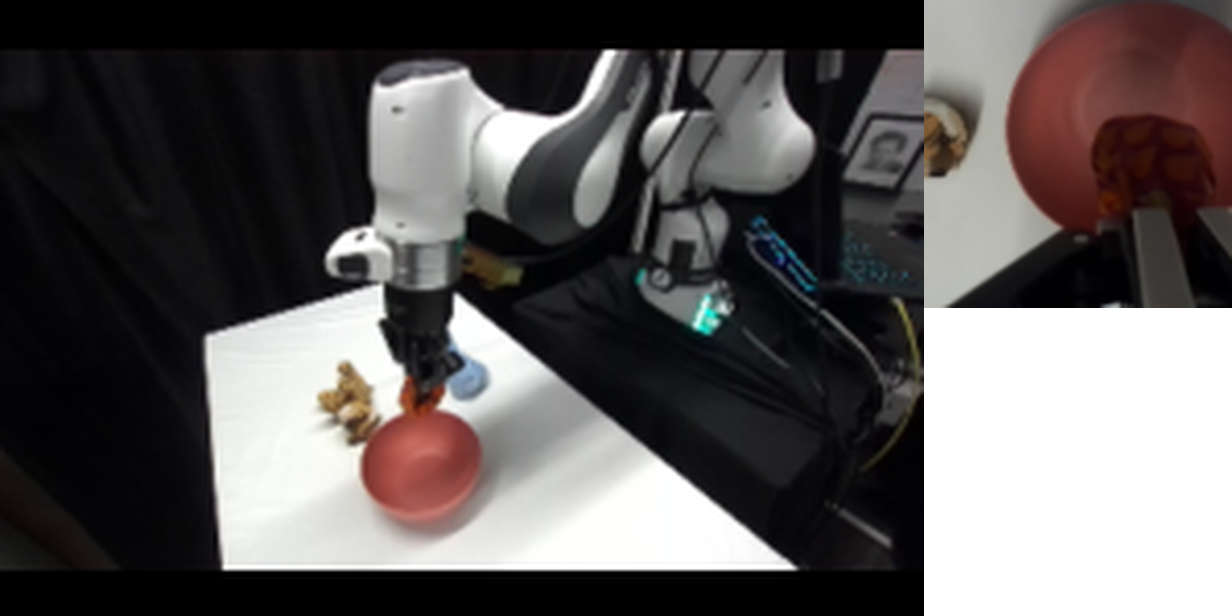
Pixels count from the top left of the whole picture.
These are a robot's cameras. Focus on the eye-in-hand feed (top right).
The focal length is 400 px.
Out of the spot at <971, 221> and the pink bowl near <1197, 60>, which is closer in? The pink bowl near <1197, 60> is nearer the lens.
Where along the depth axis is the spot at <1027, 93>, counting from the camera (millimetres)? The camera is 264 mm from the spot at <1027, 93>.
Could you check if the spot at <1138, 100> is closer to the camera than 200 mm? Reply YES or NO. NO
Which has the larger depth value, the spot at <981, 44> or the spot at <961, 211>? The spot at <961, 211> is the farther one.
